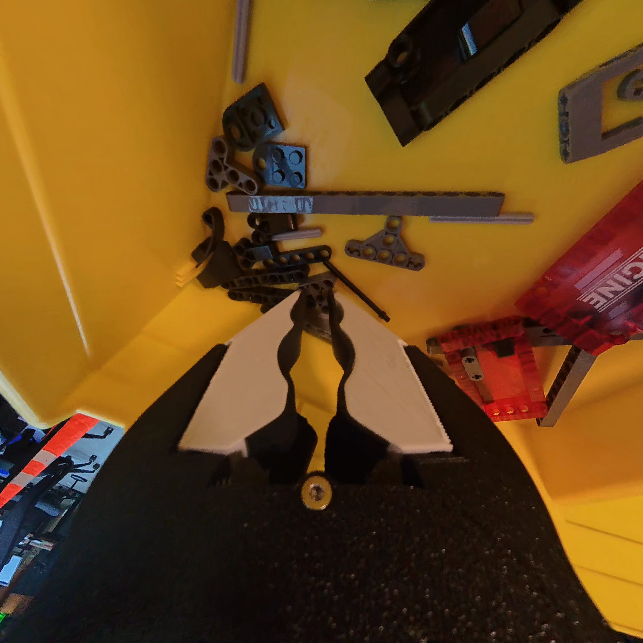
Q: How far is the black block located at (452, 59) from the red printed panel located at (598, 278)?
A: roughly 0.099 m
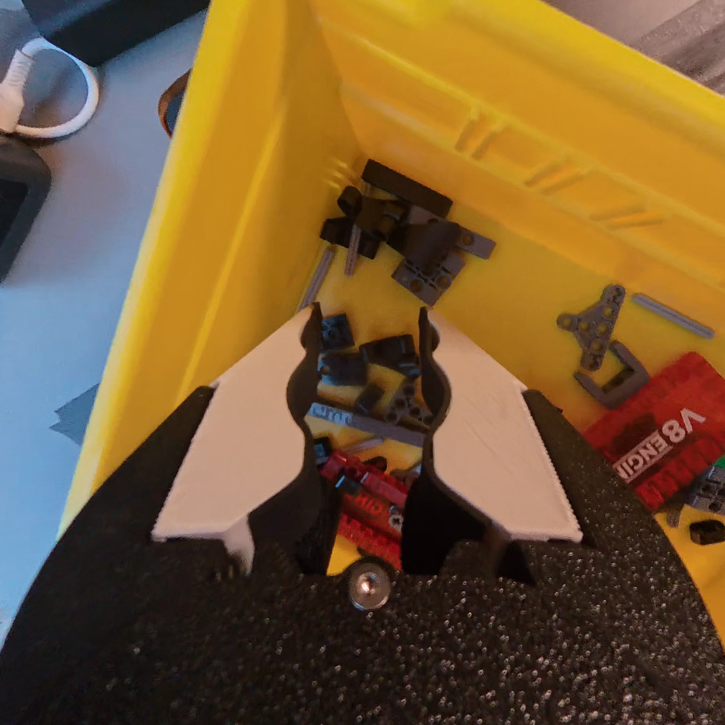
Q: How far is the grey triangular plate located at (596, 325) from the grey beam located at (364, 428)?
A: roughly 0.116 m
